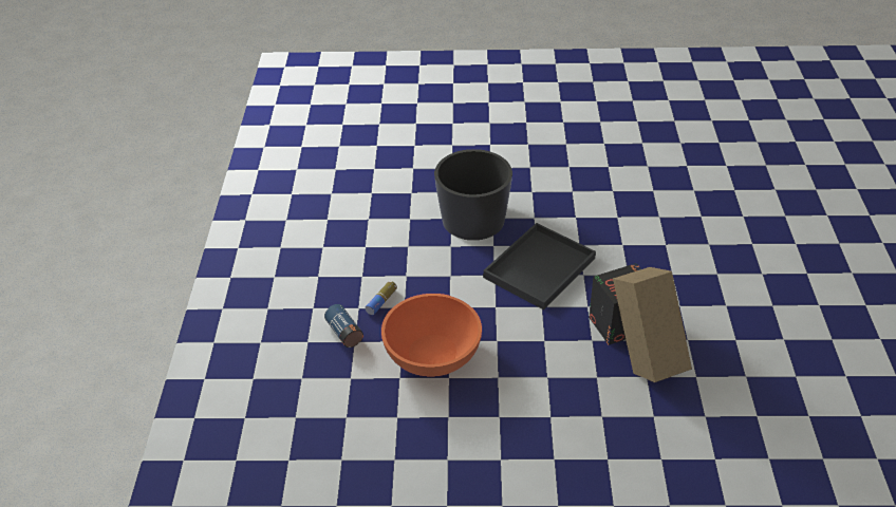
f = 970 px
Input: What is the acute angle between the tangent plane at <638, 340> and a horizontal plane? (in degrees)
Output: 90
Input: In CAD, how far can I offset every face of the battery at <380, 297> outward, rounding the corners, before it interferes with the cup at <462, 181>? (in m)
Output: 0.119
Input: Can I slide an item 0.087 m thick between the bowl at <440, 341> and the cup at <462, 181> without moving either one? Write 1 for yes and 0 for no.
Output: 1
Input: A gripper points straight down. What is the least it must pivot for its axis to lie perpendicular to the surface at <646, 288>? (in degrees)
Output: 55
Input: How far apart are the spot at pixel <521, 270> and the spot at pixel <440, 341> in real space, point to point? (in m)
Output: 0.154
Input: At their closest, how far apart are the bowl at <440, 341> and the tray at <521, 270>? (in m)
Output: 0.082
